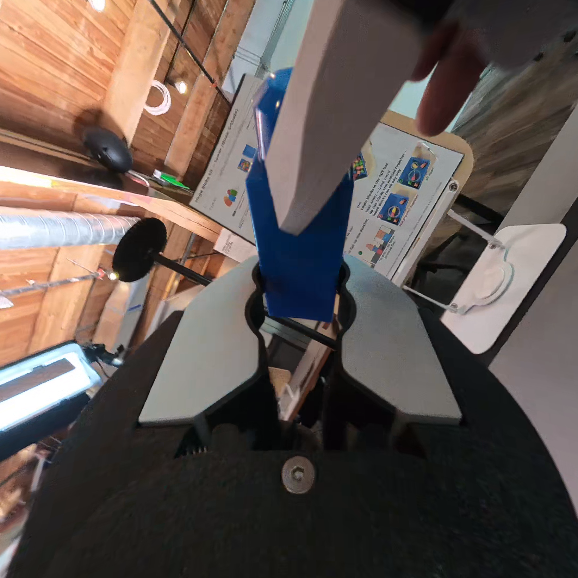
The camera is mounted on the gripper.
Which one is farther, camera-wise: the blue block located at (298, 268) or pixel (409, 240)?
That's pixel (409, 240).
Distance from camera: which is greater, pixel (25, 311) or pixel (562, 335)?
Probably pixel (25, 311).
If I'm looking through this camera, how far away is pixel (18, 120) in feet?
The camera is 7.2 feet from pixel (18, 120).
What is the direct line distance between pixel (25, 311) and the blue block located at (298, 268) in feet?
Just about 13.5 feet.
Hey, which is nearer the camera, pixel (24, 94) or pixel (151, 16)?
Pixel (24, 94).
